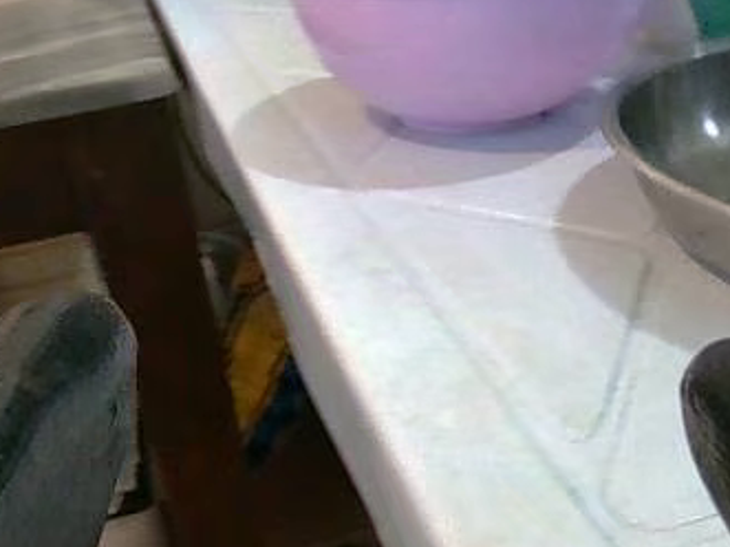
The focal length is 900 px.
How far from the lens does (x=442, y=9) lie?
0.282m

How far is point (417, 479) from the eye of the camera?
184 mm

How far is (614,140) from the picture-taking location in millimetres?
243

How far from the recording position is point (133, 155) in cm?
48.9

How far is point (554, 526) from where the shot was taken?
16.1 cm

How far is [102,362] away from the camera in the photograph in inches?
3.45

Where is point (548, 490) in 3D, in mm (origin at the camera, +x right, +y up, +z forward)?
(35, -41, 169)

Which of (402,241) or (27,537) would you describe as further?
(402,241)

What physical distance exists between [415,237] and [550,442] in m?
0.102

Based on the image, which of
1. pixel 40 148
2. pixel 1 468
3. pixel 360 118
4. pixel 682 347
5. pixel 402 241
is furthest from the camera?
pixel 40 148

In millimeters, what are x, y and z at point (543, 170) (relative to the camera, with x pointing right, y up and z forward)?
(59, 34, 299)

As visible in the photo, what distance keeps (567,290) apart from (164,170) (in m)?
0.318

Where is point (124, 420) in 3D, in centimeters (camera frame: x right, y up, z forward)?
(-2.7, -1.6, 9.9)

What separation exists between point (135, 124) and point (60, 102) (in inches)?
1.63

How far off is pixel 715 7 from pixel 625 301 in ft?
0.642

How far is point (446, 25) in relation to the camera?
0.287 m

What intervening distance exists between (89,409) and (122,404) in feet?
0.042

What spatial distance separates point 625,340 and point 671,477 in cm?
4.7

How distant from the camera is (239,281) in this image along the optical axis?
87.1 centimetres

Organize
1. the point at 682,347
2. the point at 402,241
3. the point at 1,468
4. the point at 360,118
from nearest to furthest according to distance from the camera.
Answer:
the point at 1,468, the point at 682,347, the point at 402,241, the point at 360,118

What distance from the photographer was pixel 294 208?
0.300 meters

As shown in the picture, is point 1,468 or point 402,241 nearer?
point 1,468

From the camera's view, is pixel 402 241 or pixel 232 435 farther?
pixel 232 435
